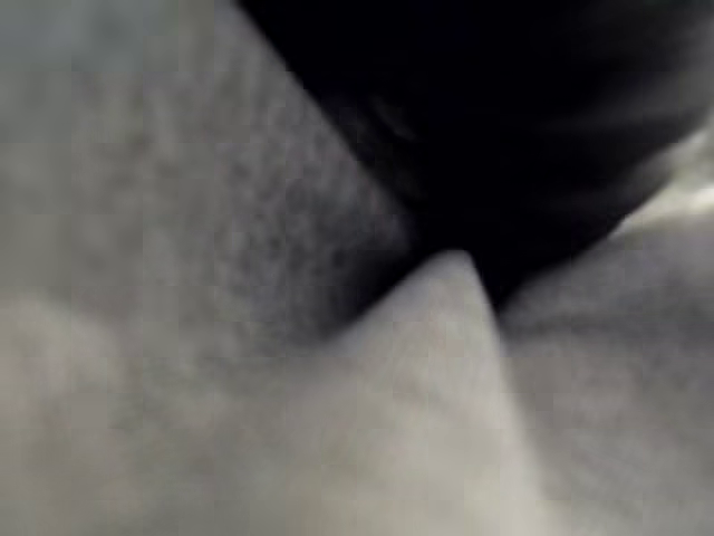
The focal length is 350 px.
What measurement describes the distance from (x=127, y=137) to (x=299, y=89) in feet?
0.083

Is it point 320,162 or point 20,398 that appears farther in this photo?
point 320,162

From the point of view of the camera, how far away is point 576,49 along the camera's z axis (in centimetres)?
4.8

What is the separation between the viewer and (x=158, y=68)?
0.142 ft

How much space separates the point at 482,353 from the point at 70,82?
0.058 meters

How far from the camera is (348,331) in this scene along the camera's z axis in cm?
5.5

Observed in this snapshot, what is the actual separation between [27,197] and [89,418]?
1.03 inches

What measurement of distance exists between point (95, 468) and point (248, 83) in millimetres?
52

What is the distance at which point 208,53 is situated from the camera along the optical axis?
4.8 cm

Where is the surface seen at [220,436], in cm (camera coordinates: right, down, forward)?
(-1.6, 1.6, 3.8)

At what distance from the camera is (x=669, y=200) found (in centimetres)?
7.1

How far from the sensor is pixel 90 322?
0.037m

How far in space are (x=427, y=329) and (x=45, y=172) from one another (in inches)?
1.98

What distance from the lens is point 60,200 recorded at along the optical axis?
44mm

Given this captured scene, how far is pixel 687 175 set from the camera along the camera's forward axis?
0.232 ft

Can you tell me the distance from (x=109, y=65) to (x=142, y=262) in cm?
2.3

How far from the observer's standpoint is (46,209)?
4.2 centimetres

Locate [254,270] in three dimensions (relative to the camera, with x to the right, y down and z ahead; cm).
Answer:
(-1.8, -0.3, 5.8)

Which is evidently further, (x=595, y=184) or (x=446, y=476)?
(x=595, y=184)

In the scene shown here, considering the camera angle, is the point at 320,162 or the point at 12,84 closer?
the point at 12,84

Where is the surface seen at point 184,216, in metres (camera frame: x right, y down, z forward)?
(-0.024, -0.010, 0.047)
